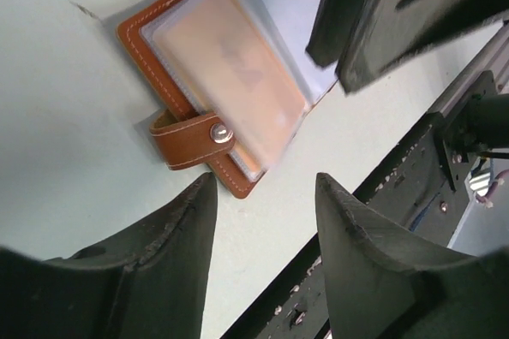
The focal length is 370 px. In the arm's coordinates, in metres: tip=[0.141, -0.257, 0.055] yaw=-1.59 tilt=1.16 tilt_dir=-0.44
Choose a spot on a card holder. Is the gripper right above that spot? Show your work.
Card holder: at (190, 142)
Going straight down, the gripper lands at: (198, 181)
Error right in the image ≈ -0.013 m
Error up in the image ≈ 0.018 m
Image right, in the arm's axes = (cos(yaw), sin(yaw)) = (cos(-1.59), sin(-1.59)) = (-0.019, -1.000)
Image up, in the arm's axes = (-sin(yaw), cos(yaw)) = (1.000, -0.019)
Move = error right × image right + error up × image up = -0.013 × (-0.019, -1.000) + 0.018 × (1.000, -0.019) = (0.018, 0.013) m
Target = tip + move = (0.141, -0.257) + (0.018, 0.013) = (0.159, -0.244) m
Length of the move = √(0.018² + 0.013²) = 0.022 m
Lined up (within 0.02 m)? 0.022 ≥ 0.02, so no
